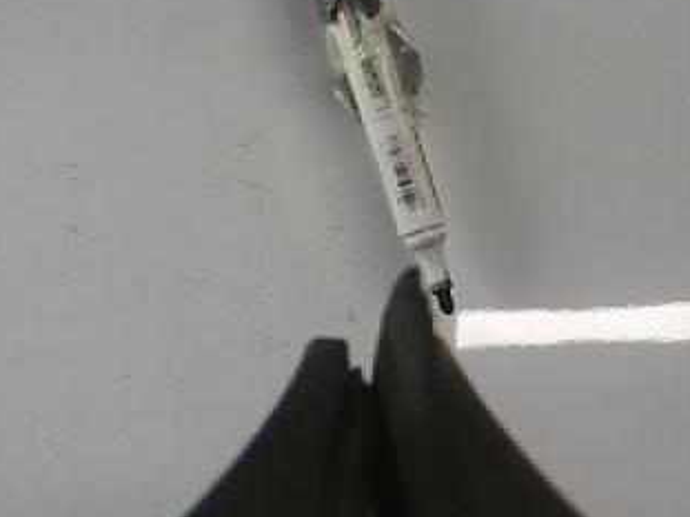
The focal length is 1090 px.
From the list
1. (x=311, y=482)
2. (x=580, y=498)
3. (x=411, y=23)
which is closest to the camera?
(x=311, y=482)

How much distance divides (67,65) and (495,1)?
144 mm

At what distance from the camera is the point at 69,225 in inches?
13.95

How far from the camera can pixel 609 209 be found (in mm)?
348

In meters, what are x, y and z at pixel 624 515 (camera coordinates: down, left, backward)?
(0.077, -0.085, -0.336)

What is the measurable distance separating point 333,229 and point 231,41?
0.073 metres

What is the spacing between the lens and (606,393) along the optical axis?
34.1 cm

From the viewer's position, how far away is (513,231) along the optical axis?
348 millimetres

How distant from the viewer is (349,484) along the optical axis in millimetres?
97

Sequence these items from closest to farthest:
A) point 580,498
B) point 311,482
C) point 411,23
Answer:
point 311,482 → point 580,498 → point 411,23

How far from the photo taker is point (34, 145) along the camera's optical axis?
1.175ft

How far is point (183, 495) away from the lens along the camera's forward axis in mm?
342

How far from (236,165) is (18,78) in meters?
0.078

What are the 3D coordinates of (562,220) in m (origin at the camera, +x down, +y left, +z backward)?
(-0.012, -0.070, -0.348)

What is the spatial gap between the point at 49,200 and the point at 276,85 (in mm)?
82

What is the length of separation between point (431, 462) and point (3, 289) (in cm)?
28.5

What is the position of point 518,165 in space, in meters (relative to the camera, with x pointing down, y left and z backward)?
(-0.030, -0.056, -0.351)

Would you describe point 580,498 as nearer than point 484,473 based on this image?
No

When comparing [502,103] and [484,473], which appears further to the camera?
[502,103]

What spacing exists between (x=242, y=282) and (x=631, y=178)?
13.0 cm

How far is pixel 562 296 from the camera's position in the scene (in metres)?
0.345

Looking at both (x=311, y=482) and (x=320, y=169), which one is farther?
(x=320, y=169)

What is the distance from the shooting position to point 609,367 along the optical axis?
13.45 inches
